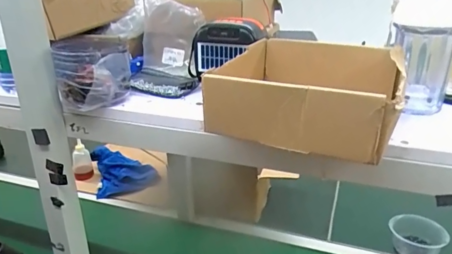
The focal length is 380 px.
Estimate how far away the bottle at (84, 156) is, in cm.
140.1
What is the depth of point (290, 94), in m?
0.434
